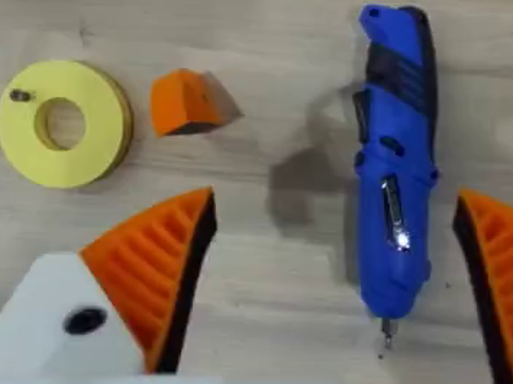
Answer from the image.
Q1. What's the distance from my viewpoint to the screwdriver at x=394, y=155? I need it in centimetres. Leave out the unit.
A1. 34.0

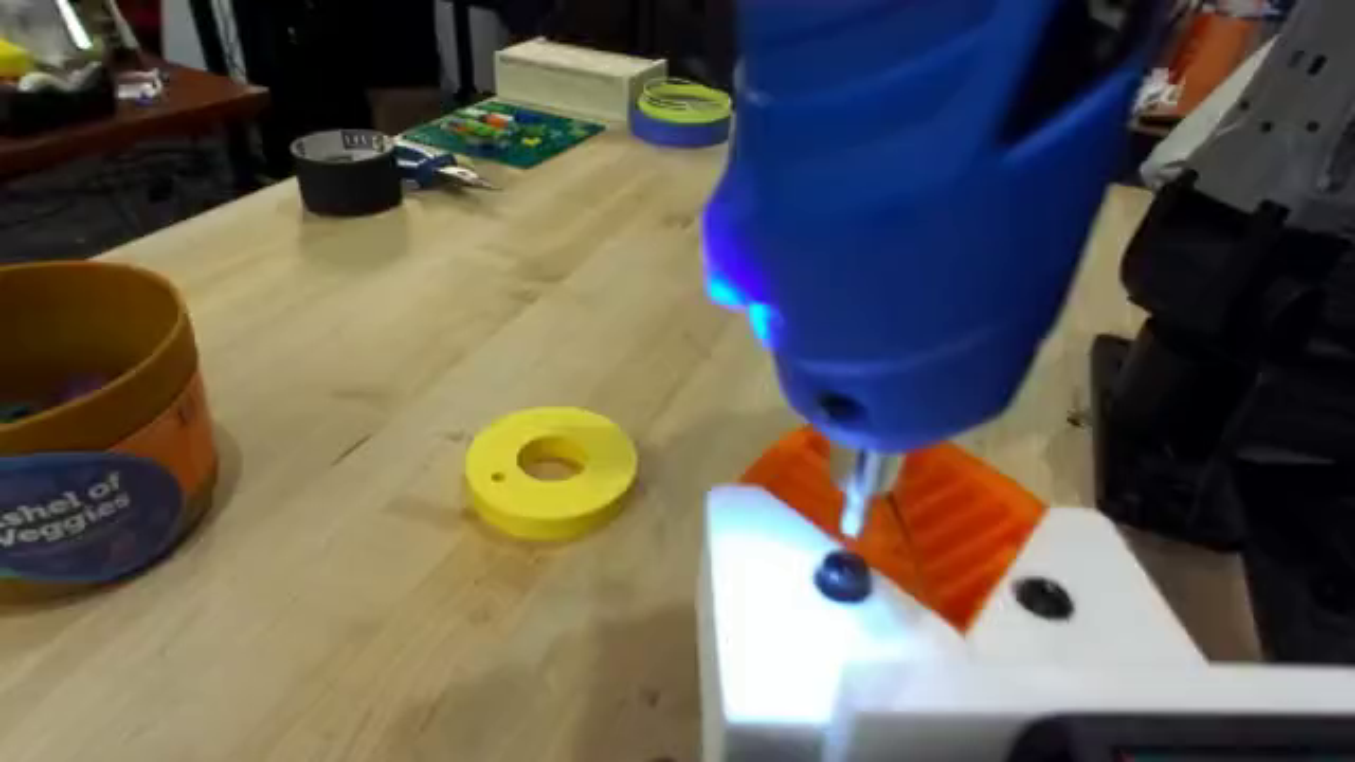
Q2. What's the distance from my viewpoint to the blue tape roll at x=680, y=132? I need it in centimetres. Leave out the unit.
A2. 85.7

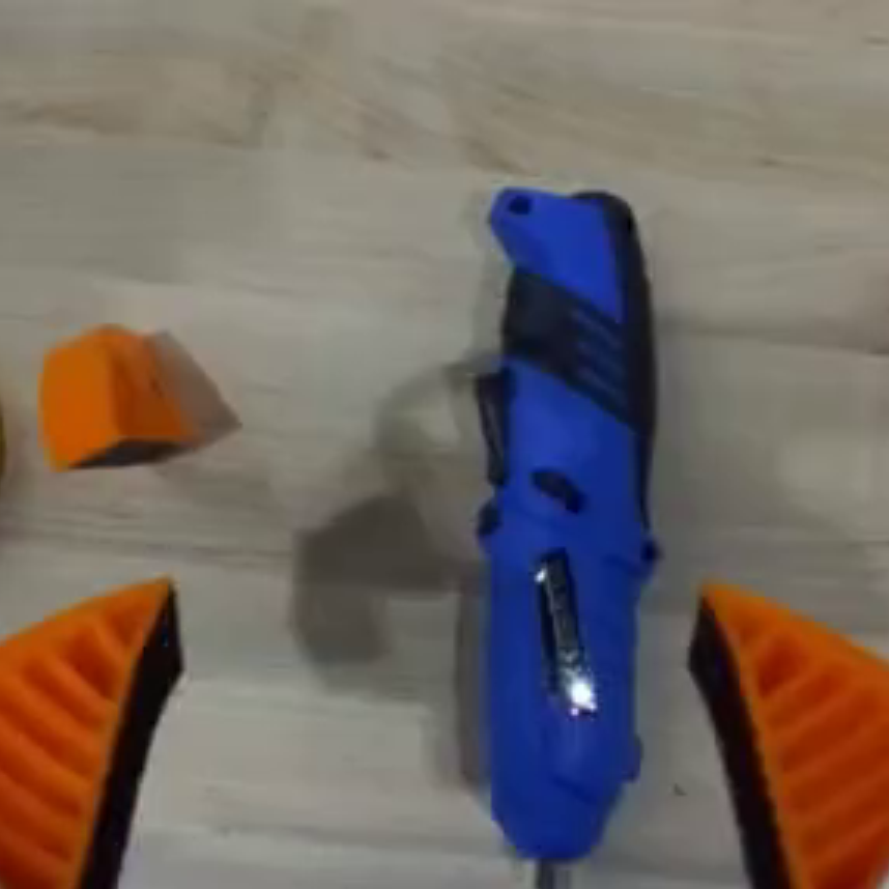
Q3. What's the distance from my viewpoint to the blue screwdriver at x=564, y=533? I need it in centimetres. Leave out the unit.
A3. 33.9

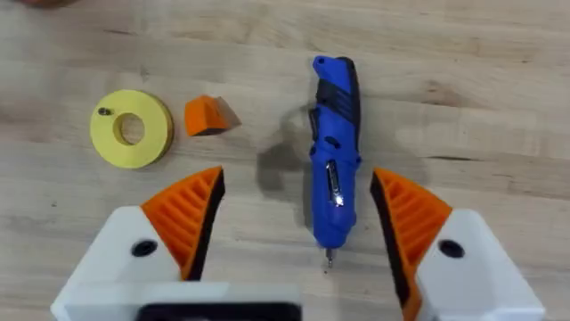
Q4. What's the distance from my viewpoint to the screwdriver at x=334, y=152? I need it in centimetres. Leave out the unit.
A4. 34.0

